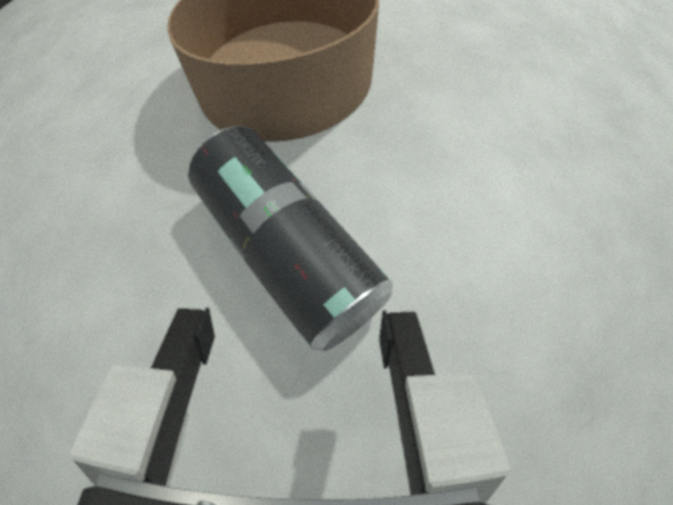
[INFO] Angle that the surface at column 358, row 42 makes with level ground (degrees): 89
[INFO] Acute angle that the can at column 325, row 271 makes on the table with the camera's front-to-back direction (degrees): 36
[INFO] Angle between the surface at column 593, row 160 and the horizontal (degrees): 0
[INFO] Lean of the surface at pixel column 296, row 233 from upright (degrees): 88
